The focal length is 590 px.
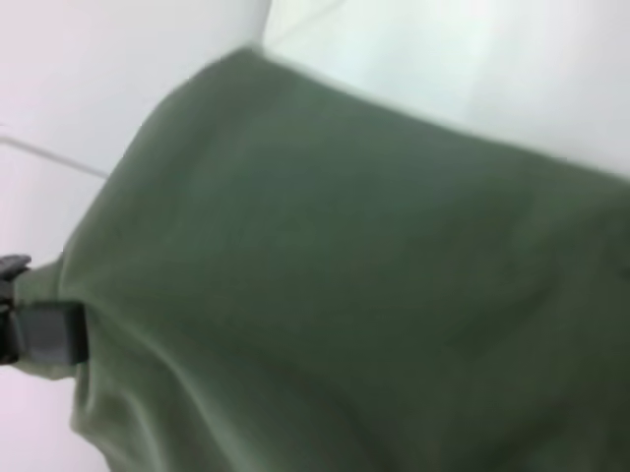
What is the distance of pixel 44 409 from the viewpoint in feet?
2.096

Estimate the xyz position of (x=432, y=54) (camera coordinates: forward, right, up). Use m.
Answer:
(0.405, 0.075, 0.124)

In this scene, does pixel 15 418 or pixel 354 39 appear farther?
pixel 15 418

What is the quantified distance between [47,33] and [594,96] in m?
0.567

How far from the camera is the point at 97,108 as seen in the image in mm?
662

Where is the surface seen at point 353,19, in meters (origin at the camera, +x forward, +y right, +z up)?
(0.525, 0.029, 0.192)

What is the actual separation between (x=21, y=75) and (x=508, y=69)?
1.670 ft

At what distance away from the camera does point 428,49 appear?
16.15 inches

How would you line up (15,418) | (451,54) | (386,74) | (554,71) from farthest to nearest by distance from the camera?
(15,418)
(386,74)
(451,54)
(554,71)

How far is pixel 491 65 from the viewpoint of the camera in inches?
13.74

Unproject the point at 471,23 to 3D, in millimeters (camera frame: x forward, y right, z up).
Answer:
(378, 94, 135)

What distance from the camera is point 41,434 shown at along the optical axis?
0.638 metres

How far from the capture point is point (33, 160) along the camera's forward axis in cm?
62.8

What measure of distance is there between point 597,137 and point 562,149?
1.8 centimetres

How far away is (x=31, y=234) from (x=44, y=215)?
0.023 m

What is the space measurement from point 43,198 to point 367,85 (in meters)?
0.375

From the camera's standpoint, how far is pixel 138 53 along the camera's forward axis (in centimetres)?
68.6

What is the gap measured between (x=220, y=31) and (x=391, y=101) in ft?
1.261

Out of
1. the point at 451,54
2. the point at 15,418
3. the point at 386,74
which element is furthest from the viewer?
the point at 15,418

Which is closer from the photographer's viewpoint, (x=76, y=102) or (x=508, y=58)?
(x=508, y=58)

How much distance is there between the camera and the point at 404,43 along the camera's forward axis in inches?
17.36

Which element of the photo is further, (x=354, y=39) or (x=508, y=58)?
(x=354, y=39)

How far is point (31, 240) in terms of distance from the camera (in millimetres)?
627
